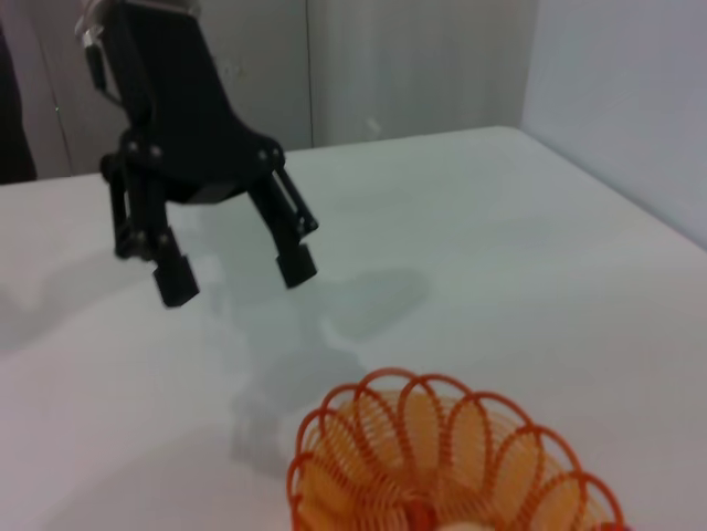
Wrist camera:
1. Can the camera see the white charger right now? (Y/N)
N
2. Is the basket at (442, 443) nearer the camera than point (471, 164), or is it the reverse? Answer null if you can't see it.
the basket at (442, 443)
